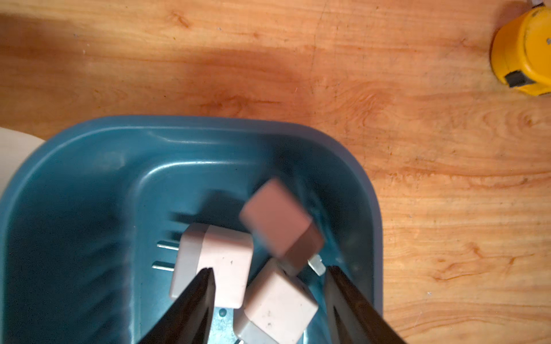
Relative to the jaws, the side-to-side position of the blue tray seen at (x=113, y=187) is 10.3 cm to the left.
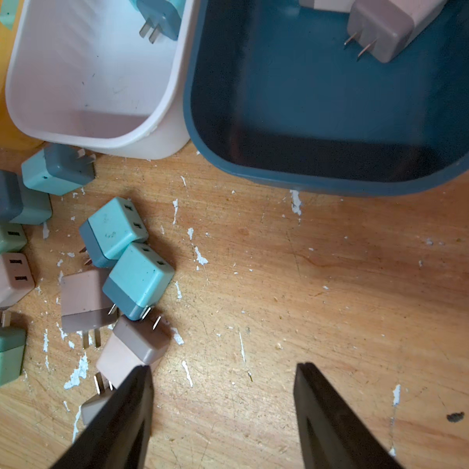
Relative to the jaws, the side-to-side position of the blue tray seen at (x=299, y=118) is 5.9 cm to the right.
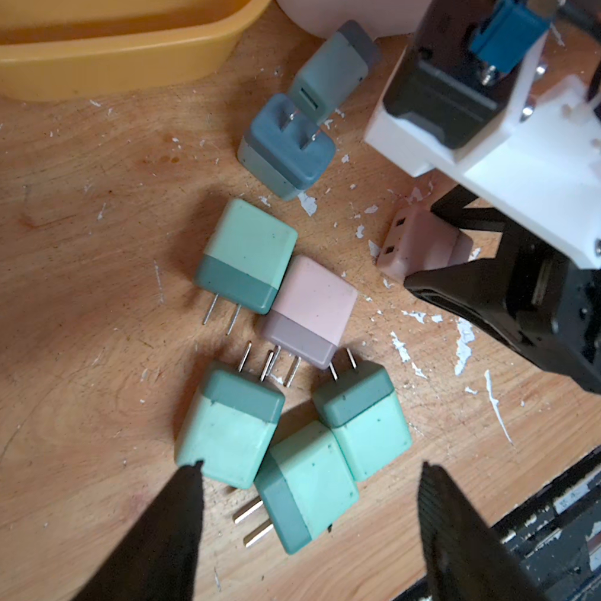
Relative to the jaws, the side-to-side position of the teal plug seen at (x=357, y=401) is 2.7 cm to the right.
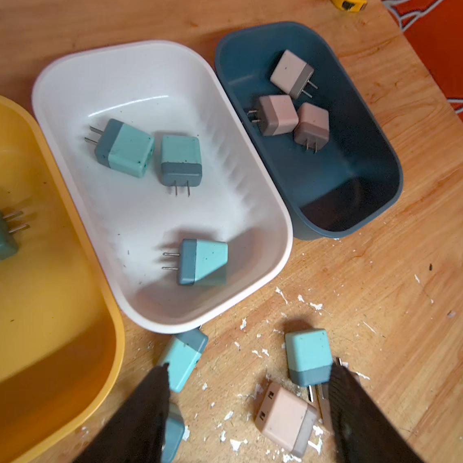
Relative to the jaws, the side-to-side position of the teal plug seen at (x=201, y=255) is 4.2 cm to the left.
